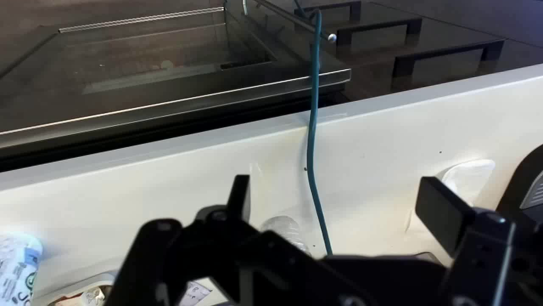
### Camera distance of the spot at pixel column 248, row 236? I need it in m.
0.100 m

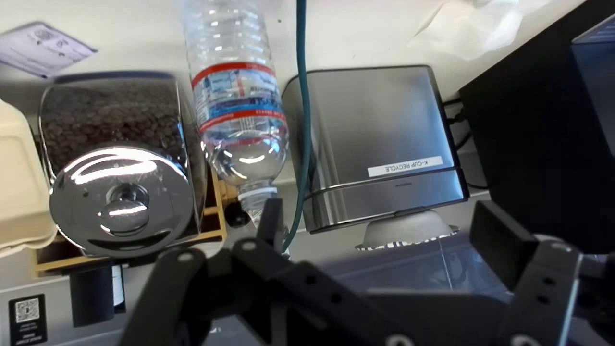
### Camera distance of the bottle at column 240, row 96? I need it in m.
0.238 m

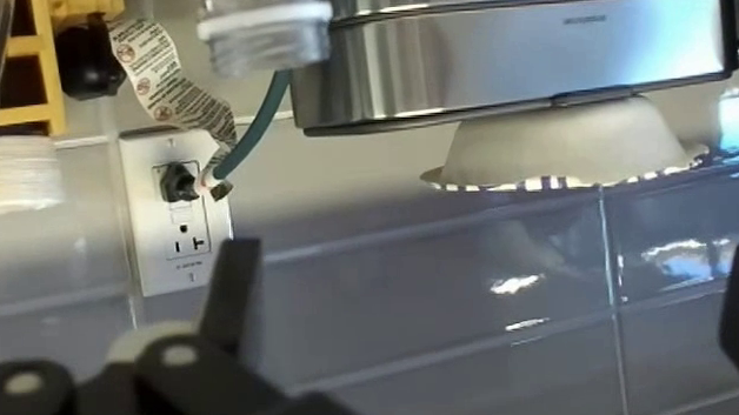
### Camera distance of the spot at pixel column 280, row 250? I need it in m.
0.635 m

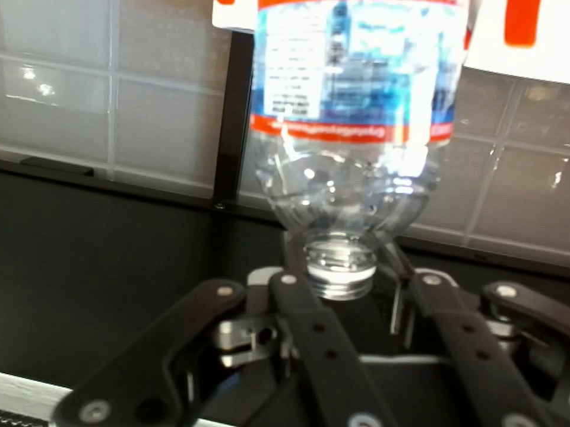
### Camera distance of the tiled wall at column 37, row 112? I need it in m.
0.468 m

